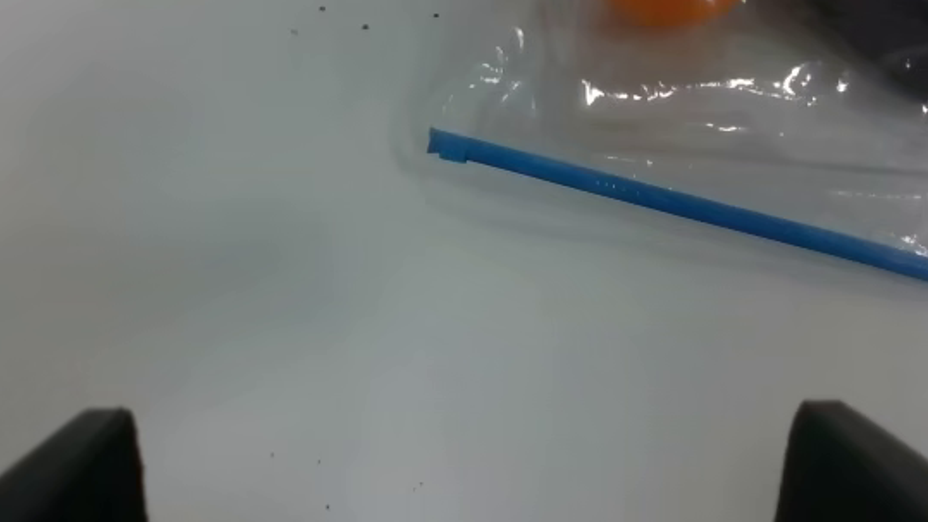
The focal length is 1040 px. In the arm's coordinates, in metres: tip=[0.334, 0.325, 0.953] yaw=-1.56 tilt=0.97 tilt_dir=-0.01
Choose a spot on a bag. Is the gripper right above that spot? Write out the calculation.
Bag: at (736, 116)
Going straight down, the gripper lands: below the picture
Gap right in the picture ≈ 0.130 m
Gap up in the picture ≈ 0.230 m
Picture right, in the arm's axes = (cos(yaw), sin(yaw)) = (cos(-1.56), sin(-1.56)) = (0.011, -1.000)
Picture up, in the arm's axes = (-sin(yaw), cos(yaw)) = (1.000, 0.011)
Move = gap right × picture right + gap up × picture up = 0.130 × (0.011, -1.000) + 0.230 × (1.000, 0.011) = (0.231, -0.127) m
Target = tip + move = (0.334, 0.325) + (0.231, -0.127) = (0.565, 0.198) m
Length of the move = √(0.231² + (-0.127)²) = 0.264 m
Lined up (within 0.02 m)? 0.264 ≥ 0.02, so no
